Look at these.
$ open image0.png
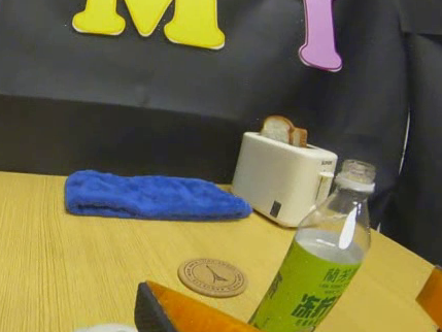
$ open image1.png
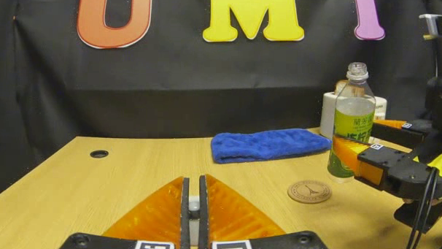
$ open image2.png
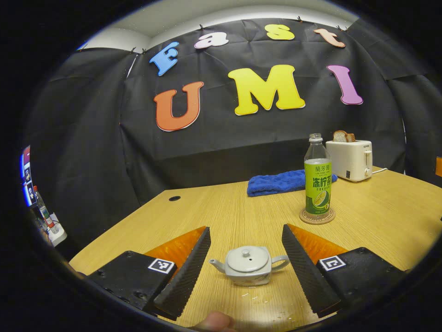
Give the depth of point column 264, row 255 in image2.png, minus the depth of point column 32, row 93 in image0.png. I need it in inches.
-15.4 inches
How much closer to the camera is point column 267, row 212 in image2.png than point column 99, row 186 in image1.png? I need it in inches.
3.0 inches
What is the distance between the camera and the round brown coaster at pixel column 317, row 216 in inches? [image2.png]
9.5 inches
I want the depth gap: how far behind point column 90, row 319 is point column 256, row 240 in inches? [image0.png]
10.6 inches
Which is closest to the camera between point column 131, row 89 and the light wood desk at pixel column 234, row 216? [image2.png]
The light wood desk at pixel column 234, row 216
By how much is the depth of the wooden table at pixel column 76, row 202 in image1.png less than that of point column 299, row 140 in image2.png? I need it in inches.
8.1 inches
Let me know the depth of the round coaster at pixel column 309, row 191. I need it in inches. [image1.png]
16.4 inches
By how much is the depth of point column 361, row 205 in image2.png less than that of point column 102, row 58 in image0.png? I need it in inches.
13.7 inches
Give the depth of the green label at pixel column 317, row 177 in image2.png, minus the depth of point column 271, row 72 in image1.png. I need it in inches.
-17.8 inches
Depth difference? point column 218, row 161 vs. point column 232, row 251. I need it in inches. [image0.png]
11.1 inches
